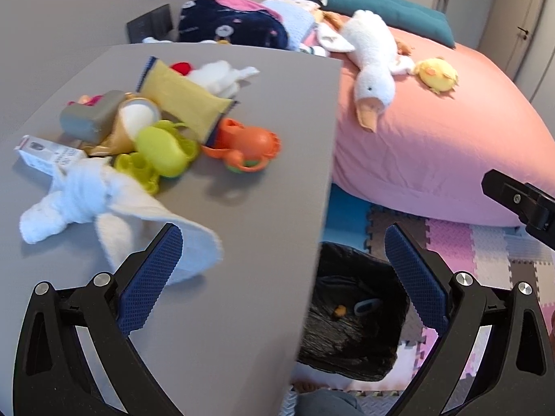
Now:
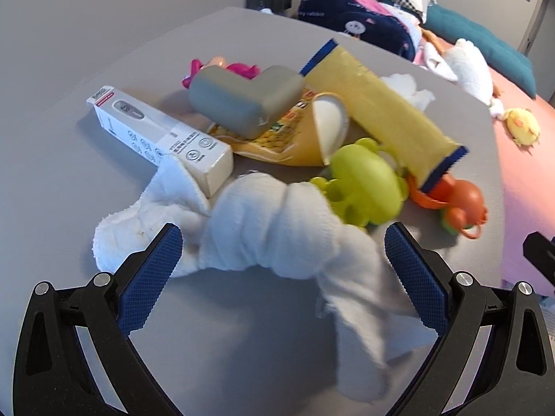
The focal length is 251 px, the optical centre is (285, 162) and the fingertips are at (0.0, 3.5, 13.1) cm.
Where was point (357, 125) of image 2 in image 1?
[167, 114]
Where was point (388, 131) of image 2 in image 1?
[179, 110]
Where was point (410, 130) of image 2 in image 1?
[189, 103]
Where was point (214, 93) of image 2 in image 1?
[71, 121]
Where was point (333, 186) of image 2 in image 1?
[136, 158]
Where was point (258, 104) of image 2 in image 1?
[91, 120]
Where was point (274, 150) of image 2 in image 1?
[108, 146]
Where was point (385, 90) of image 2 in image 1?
[177, 81]
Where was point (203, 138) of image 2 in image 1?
[70, 150]
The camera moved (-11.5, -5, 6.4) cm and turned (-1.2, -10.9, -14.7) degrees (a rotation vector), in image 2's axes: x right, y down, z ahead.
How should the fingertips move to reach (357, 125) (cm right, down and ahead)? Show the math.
In image 1: (167, 114)
Lens distortion: too large to triangulate
Depth: about 19.5 cm
Right of the camera: about 5.8 cm
Down from the camera: about -2.9 cm
From the fingertips = (right, down, depth) - fingertips = (5.8, -2.9, 19.5) - (0.0, 3.5, 13.1) = (5.8, -6.4, 6.4) cm
Between the fingers? no
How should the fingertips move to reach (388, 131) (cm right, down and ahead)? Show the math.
In image 1: (179, 110)
Lens distortion: too large to triangulate
Depth: about 16.8 cm
Right of the camera: about 7.4 cm
Down from the camera: about -2.2 cm
From the fingertips = (right, down, depth) - fingertips = (7.4, -2.2, 16.8) - (0.0, 3.5, 13.1) = (7.4, -5.7, 3.7) cm
Between the fingers? no
